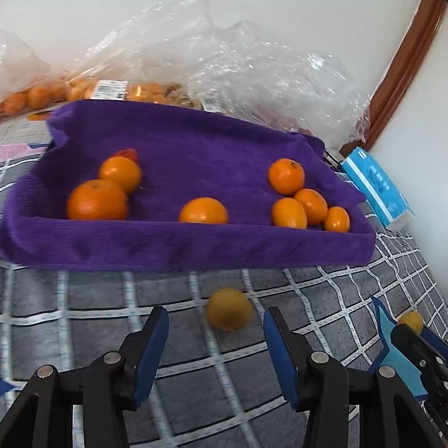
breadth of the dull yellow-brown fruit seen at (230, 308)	1.1 inches
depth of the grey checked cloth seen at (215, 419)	4.1 inches
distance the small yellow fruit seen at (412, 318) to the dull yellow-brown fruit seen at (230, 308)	5.5 inches
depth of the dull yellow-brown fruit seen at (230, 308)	5.2 inches
